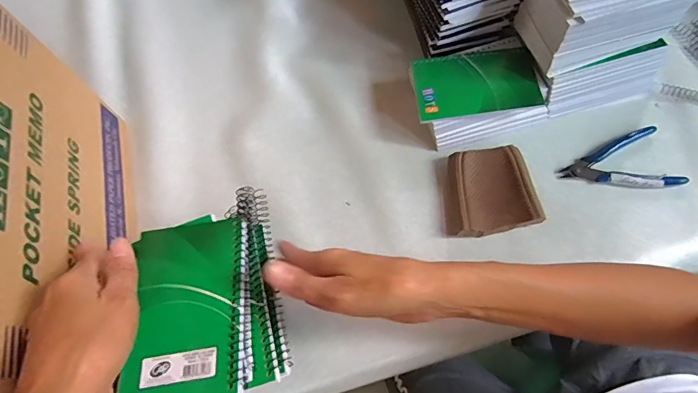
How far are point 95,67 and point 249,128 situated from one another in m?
0.220

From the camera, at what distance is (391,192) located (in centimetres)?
45.1

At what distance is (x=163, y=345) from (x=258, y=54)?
357 mm

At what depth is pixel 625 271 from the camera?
0.306 metres

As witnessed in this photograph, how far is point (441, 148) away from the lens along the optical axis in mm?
458

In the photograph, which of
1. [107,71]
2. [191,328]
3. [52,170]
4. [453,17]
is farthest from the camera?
[107,71]

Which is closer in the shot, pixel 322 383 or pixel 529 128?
pixel 322 383

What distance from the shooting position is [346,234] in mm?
441

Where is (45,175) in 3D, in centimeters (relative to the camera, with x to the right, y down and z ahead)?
(-23.1, -1.7, 36.1)

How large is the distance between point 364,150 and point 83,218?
0.862 feet

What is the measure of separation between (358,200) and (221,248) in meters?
0.158

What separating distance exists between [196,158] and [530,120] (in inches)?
14.76

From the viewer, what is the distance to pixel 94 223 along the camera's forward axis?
403 mm

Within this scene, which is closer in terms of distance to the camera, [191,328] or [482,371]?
[191,328]

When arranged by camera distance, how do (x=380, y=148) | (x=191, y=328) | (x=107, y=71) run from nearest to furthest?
(x=191, y=328)
(x=380, y=148)
(x=107, y=71)

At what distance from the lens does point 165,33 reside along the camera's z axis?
0.573 metres

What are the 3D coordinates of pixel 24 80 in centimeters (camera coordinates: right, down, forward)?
(-25.5, -9.3, 37.2)

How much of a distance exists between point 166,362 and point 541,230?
34.7cm

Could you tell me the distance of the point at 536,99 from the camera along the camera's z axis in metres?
0.420

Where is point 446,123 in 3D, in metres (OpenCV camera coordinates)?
(0.102, -0.075, 0.429)

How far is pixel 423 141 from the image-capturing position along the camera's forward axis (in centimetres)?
47.0

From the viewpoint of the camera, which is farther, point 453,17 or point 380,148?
point 380,148

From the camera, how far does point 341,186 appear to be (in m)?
0.462
